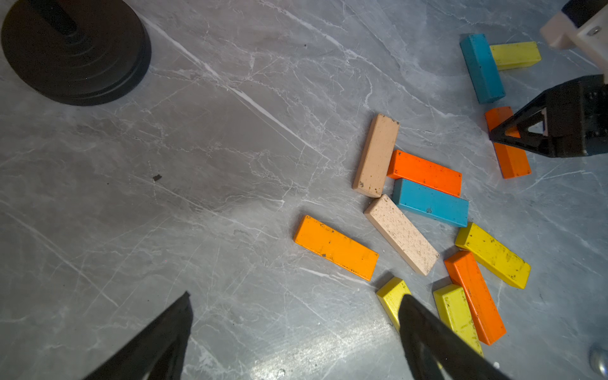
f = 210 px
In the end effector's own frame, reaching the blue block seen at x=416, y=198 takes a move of 133mm to the right, 30mm down and 144mm forward.
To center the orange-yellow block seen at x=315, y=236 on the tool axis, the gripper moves 18mm to the right and 48mm down.
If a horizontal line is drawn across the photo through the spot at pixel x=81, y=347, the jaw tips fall above it.
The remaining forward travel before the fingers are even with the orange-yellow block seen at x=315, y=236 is 104mm.
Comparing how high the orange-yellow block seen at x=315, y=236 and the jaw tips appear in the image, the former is higher.
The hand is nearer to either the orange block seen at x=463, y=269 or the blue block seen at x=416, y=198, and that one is the blue block.
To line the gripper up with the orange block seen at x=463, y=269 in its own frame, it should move 184mm to the right and 95mm down.
